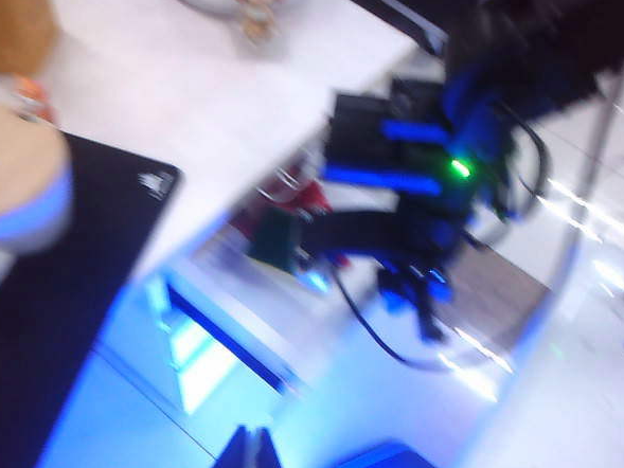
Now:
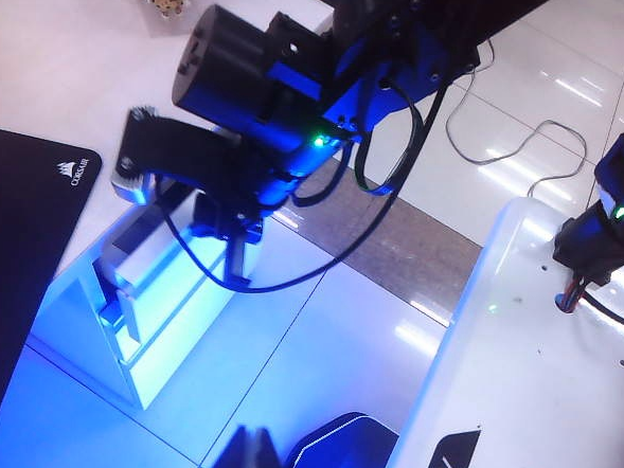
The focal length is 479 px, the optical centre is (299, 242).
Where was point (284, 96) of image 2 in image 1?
moved
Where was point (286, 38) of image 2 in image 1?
moved
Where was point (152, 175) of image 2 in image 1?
moved
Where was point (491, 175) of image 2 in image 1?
[561, 214]
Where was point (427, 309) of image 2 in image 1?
[480, 347]
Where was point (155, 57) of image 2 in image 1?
[237, 80]
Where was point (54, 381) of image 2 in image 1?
[106, 375]
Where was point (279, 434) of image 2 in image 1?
[315, 456]
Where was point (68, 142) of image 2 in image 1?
[151, 156]
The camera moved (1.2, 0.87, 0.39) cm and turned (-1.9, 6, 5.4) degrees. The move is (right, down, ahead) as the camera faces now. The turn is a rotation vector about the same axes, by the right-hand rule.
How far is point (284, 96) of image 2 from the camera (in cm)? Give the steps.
Match in image 1: it moved, so can't triangulate
Estimated depth ≈ 27.8 cm
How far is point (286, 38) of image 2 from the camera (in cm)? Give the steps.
Match in image 1: it moved, so can't triangulate
Estimated depth ≈ 26.7 cm
